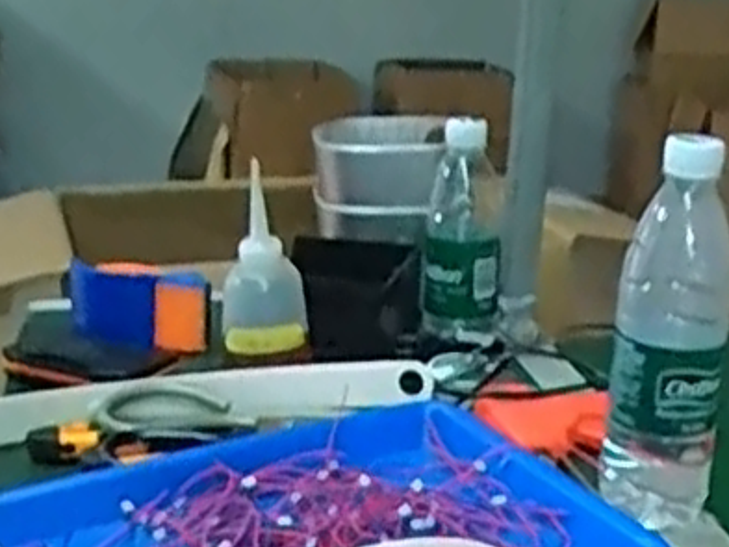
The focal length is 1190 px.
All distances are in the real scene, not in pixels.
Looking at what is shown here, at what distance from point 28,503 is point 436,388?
0.274m

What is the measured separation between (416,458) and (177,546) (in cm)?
17.6

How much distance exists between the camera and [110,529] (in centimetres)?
68.0

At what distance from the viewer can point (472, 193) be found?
0.938m

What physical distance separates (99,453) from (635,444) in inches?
13.01

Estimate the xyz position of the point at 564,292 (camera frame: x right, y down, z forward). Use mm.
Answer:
(220, 20, 1295)

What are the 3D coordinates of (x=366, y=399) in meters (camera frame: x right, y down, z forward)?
(0.001, 0.083, 0.784)

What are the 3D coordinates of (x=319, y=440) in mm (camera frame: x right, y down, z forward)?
(-28, 105, 748)

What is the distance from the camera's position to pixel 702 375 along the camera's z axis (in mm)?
655

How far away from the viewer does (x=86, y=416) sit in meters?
0.778

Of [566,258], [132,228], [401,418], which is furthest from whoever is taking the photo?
[132,228]

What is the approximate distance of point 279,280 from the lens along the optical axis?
0.838m

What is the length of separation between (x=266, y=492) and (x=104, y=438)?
115 millimetres

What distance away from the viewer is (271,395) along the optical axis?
795 millimetres

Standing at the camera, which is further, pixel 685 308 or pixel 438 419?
pixel 438 419

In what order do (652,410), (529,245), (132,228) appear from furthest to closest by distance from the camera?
(132,228)
(529,245)
(652,410)

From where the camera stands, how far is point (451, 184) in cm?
91.9

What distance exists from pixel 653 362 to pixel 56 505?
348 mm

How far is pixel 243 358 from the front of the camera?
0.830 m

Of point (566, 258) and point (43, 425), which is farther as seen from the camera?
point (566, 258)

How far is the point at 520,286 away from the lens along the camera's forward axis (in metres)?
0.976

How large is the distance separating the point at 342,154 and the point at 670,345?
0.413 meters

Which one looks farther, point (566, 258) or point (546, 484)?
point (566, 258)
